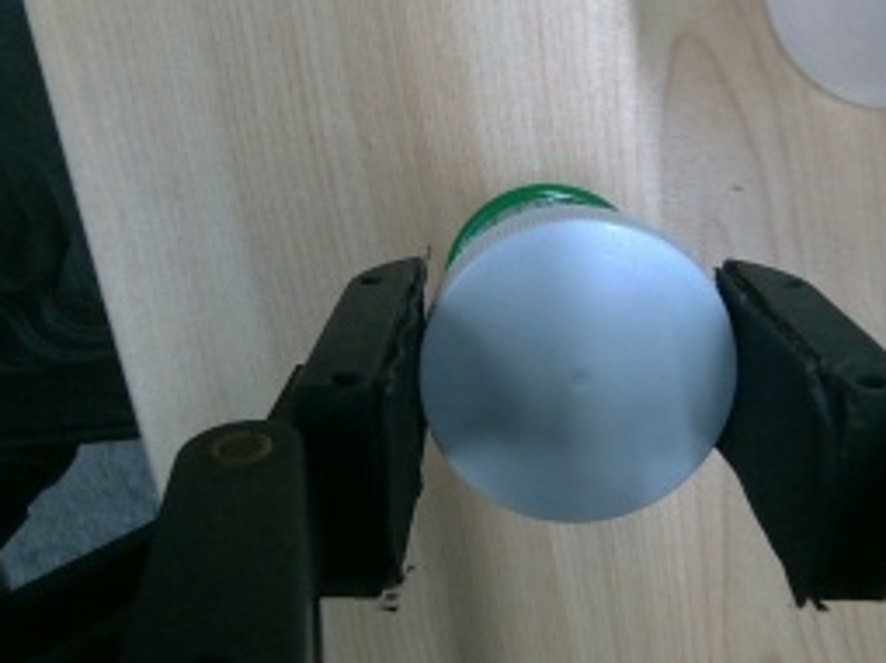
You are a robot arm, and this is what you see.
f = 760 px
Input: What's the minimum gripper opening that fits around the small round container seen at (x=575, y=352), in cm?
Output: I'd put it at 3.8 centimeters.
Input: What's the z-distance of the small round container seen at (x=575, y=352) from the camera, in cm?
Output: Maybe 8.9 centimeters.
